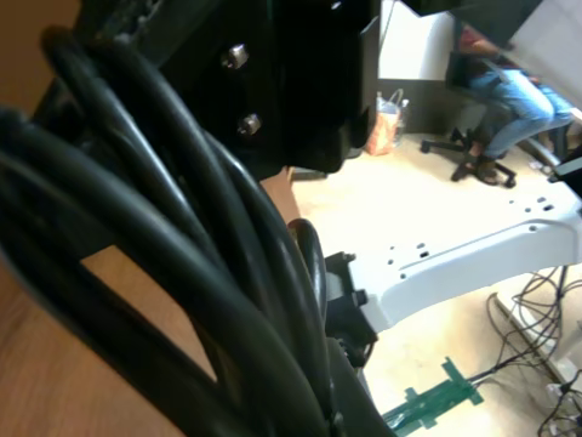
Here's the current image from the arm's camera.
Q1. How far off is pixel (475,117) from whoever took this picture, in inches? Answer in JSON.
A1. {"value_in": 106.5}

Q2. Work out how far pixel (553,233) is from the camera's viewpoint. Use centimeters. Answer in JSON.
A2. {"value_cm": 29.9}

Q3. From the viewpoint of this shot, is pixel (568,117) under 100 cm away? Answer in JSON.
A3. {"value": false}

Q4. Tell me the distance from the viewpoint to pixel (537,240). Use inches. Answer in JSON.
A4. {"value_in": 12.0}

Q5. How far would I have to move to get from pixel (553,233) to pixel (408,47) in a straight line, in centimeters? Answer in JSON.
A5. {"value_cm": 250.3}

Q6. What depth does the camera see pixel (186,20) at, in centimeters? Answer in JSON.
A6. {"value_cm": 9.6}

